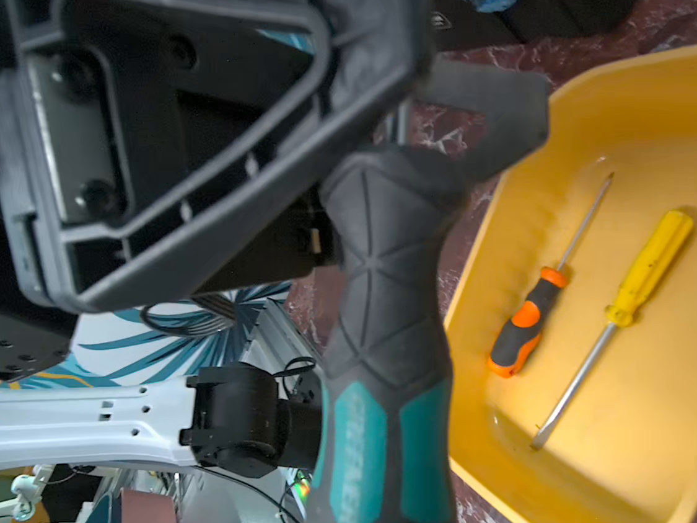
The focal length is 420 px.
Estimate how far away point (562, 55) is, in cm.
36.0
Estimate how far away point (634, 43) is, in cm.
31.1
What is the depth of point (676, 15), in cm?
29.3
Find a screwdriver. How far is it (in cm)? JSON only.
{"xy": [675, 228], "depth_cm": 23.7}
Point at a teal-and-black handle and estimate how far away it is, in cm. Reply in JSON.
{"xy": [365, 515], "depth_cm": 7.0}
